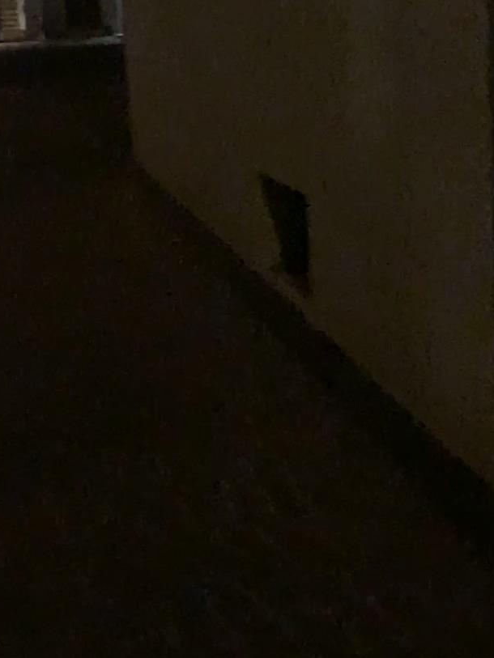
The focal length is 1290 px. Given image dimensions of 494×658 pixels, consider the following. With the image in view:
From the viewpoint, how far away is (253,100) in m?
4.67

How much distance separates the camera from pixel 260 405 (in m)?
4.08

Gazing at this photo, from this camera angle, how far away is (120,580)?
3100mm

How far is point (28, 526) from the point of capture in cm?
339

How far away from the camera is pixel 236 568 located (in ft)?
10.2

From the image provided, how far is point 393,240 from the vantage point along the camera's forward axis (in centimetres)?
346

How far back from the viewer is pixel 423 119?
10.4 feet
